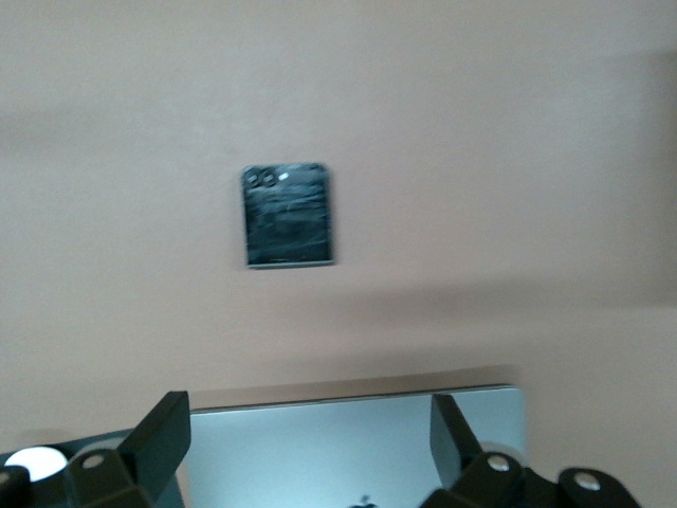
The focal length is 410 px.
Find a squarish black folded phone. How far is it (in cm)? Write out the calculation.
Position in the image: (287, 214)
Opposite edges: (284, 164), (291, 268)
Apparent size = √((291 − 284)² + (268 − 164)²) = 104 px
True size ≈ 8.8 cm
Depth = focal length × true size / apparent size = 410 × 8.8 / 104 = 34.7 cm
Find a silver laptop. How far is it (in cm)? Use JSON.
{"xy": [349, 445], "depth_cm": 36.4}
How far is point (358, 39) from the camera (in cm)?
33.5
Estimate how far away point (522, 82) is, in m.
0.34
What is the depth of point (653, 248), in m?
0.36
